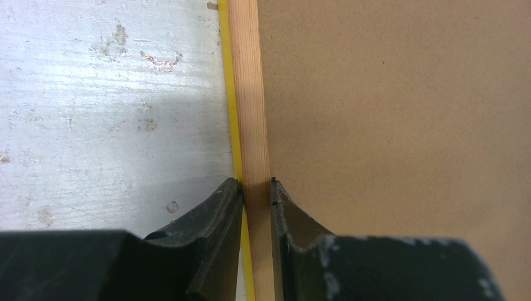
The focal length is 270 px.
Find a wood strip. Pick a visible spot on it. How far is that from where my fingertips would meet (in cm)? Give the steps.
Where the fingertips would meet: at (254, 184), depth ≈ 14.9 cm
Wood strip: at (246, 56), depth ≈ 13.5 cm
Ahead = object depth - fingertip depth = 13.5 - 14.9 = -1.4 cm
Right of the fingertips ≈ -0.4 cm
Down from the fingertips ≈ -6.6 cm
Distance = sqrt(ahead^2 + right^2 + down^2) = sqrt((-1.4)^2 + (-0.4)^2 + (-6.6)^2) = 6.8 cm
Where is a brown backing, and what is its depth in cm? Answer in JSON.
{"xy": [397, 76], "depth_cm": 17.4}
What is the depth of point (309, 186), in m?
0.17
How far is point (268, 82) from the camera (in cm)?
14.6
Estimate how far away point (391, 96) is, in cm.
17.5
